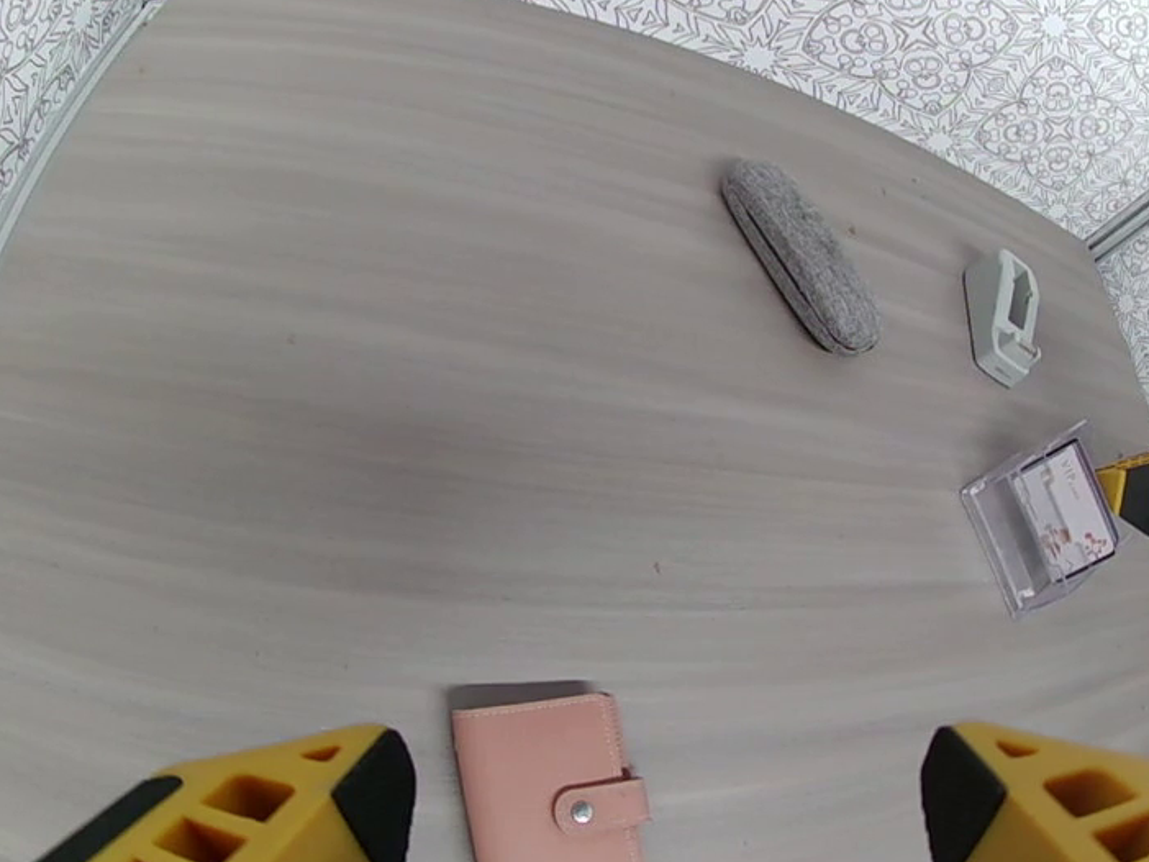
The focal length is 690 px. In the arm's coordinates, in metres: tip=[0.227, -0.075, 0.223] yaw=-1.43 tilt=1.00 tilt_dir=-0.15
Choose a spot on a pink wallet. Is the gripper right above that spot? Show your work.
Pink wallet: pixel (556, 805)
Where the gripper would land: (441, 756)
Offset right in the picture ≈ 0.047 m
Offset up in the picture ≈ -0.018 m
Picture right, in the arm's axes = (cos(yaw), sin(yaw)) = (cos(-1.43), sin(-1.43)) = (0.140, -0.990)
Picture up, in the arm's axes = (-sin(yaw), cos(yaw)) = (0.990, 0.140)
Move = offset right × picture right + offset up × picture up = 0.047 × (0.140, -0.990) + (-0.018) × (0.990, 0.140) = (-0.011, -0.049) m
Target = tip + move = (0.227, -0.075) + (-0.011, -0.049) = (0.216, -0.124) m
Length of the move = √((-0.011)² + (-0.049)²) = 0.050 m
Lined up (within 0.02 m)? 0.050 ≥ 0.02, so no
